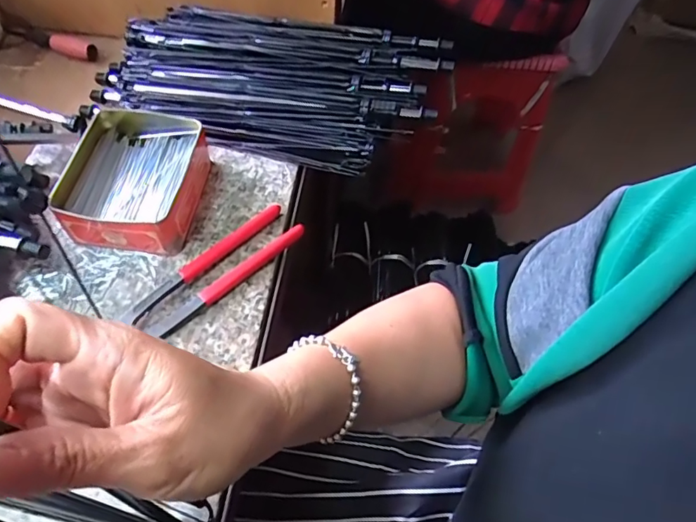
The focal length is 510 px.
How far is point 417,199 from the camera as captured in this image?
1.51 meters

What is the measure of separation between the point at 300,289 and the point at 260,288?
27.86 inches

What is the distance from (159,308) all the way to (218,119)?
0.686 ft

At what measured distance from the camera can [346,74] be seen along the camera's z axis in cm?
49.8

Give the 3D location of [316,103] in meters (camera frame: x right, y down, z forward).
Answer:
(-0.031, -0.153, 0.493)

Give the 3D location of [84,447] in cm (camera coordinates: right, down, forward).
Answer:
(-8.7, 6.1, 16.7)

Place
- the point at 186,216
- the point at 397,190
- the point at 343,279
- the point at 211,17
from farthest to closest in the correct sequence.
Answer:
the point at 397,190 → the point at 343,279 → the point at 211,17 → the point at 186,216

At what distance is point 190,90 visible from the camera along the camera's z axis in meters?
0.51

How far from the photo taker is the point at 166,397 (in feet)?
0.60

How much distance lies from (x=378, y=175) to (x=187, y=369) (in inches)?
50.01

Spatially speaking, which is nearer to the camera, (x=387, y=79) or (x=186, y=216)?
(x=186, y=216)

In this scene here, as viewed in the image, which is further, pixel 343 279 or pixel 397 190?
pixel 397 190

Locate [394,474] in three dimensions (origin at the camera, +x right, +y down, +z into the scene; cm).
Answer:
(4.3, 20.0, 47.5)

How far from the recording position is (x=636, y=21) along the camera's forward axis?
6.157 ft

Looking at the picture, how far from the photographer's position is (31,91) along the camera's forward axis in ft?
1.89

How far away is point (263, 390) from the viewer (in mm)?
222

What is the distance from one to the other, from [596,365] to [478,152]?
4.997ft

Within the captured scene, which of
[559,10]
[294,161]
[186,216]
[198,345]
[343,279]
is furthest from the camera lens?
[343,279]

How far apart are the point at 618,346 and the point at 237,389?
186 millimetres

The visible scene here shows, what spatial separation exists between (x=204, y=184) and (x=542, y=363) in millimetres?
336

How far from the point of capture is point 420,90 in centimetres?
49.0

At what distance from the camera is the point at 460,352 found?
0.32 m

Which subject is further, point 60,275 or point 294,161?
point 294,161
